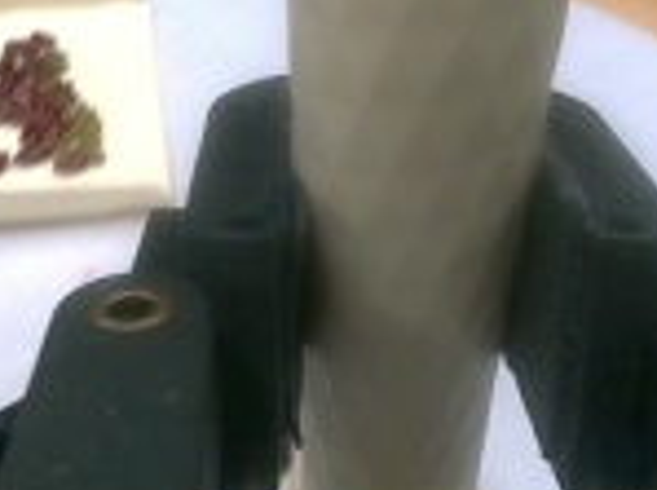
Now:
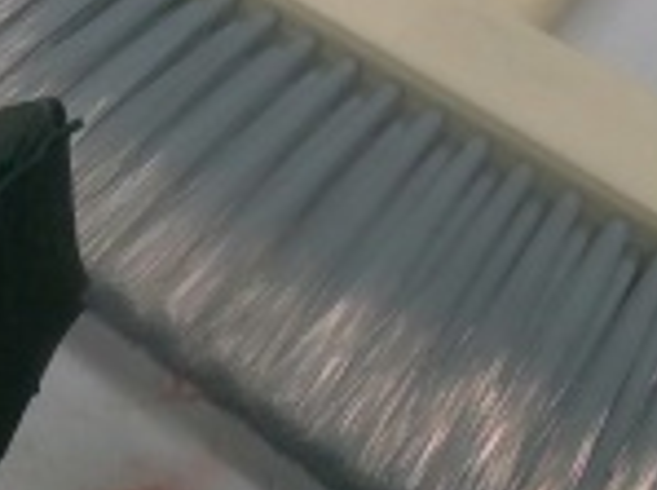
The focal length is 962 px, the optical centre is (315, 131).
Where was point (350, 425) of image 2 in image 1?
out of view
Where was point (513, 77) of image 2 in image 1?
out of view
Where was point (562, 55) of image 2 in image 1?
out of view
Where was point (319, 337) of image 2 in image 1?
out of view
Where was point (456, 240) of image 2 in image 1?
out of view
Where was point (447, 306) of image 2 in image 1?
out of view
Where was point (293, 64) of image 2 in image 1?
out of view
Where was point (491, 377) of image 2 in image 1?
out of view
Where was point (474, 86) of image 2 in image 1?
out of view
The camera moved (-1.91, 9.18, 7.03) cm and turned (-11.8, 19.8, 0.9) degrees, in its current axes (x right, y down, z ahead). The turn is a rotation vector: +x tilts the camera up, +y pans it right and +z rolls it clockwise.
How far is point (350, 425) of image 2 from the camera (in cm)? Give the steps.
Same point in image 1: out of view, so can't triangulate
Depth by eye ≈ 14.1 cm
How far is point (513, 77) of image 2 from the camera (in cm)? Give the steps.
Same point in image 1: out of view, so can't triangulate
Depth by eye ≈ 18.3 cm
